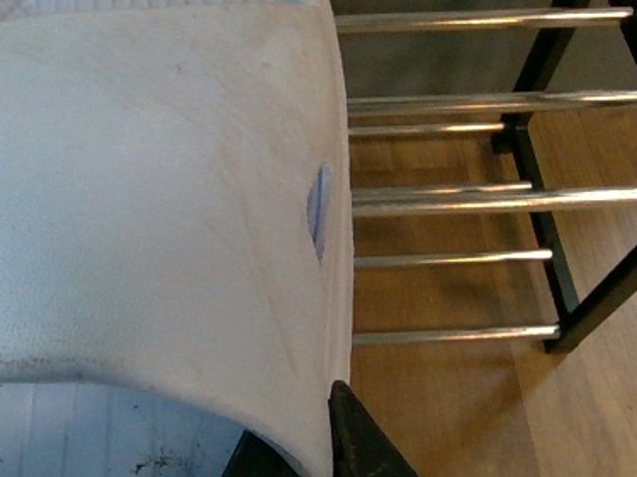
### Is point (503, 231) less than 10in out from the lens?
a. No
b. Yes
a. No

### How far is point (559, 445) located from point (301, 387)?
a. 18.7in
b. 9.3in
a. 18.7in

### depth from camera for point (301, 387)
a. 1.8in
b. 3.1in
b. 3.1in

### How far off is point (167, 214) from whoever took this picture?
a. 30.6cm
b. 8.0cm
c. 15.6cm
b. 8.0cm

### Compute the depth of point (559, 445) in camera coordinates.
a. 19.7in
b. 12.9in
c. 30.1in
a. 19.7in

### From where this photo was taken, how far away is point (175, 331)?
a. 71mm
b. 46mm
a. 71mm

